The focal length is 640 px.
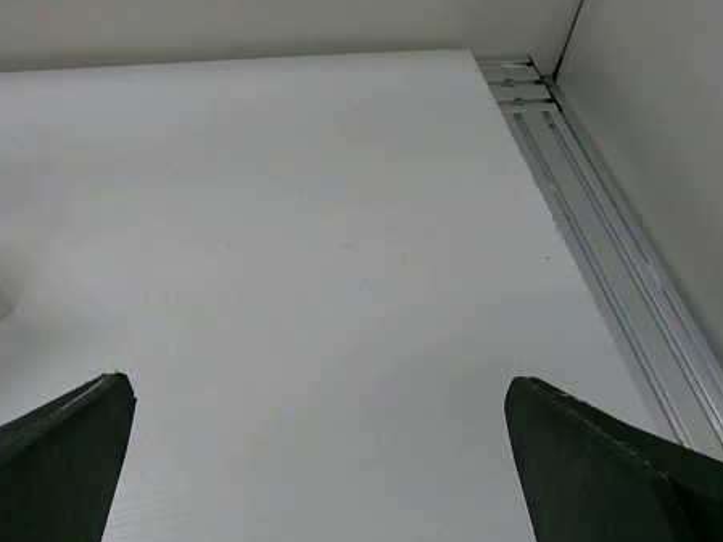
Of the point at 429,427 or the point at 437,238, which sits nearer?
the point at 429,427

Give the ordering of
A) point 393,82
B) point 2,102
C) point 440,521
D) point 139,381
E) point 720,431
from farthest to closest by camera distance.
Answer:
point 393,82 → point 2,102 → point 720,431 → point 139,381 → point 440,521

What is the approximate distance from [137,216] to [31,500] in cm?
41.5

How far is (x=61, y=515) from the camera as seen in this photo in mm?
106

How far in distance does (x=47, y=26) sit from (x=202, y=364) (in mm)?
354

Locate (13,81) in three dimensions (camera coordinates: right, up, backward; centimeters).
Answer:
(-31.6, 17.3, -56.0)

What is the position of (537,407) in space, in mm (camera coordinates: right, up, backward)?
(35, -28, -129)

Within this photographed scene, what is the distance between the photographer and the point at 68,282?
17.34 inches

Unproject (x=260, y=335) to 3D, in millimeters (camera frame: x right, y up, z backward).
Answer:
(-70, -45, -433)

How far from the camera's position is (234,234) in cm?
48.5

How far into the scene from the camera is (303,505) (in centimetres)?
36.7

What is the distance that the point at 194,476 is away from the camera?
36.9cm

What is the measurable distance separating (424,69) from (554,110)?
138mm

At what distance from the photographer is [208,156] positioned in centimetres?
53.0

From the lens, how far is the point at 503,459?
15.82 inches

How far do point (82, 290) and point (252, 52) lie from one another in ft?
0.996

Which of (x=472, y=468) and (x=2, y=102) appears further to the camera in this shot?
(x=2, y=102)

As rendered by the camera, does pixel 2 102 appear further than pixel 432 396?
Yes

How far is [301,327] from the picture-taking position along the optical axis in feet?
1.451

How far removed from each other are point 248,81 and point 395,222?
21.0 cm

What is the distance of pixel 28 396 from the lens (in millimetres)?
385

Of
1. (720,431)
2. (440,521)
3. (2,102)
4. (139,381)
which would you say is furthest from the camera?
(2,102)

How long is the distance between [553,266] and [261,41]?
344 millimetres
